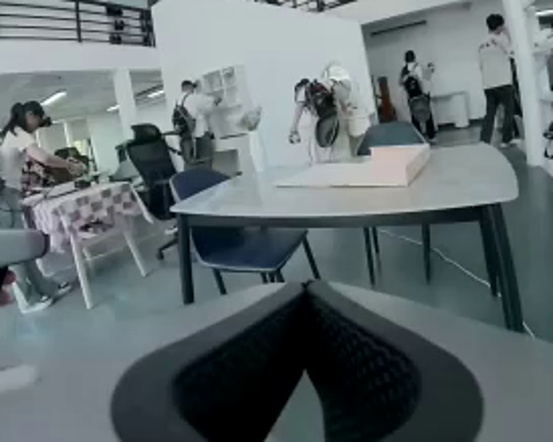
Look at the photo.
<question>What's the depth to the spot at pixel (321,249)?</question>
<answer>219.2 centimeters.</answer>
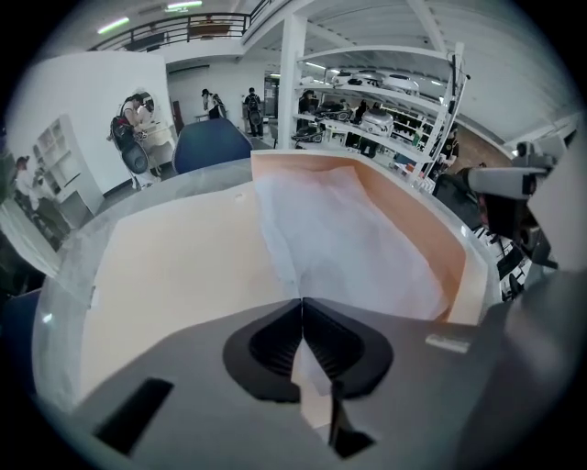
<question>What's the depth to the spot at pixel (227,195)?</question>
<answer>21.6 centimeters.</answer>
